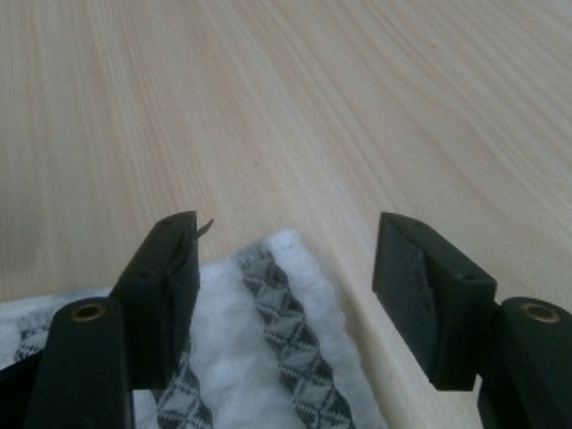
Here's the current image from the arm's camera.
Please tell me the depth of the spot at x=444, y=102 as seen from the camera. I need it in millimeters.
It's roughly 164 millimeters from the lens.
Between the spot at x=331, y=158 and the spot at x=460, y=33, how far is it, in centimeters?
About 9.2 centimeters.
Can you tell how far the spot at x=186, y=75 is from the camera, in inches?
The depth is 6.7 inches.
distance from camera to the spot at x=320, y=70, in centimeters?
That's 17.1 centimeters.
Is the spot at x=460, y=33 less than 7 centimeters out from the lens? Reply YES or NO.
NO
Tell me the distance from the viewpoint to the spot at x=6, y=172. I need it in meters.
Somewhere near 0.147 meters.
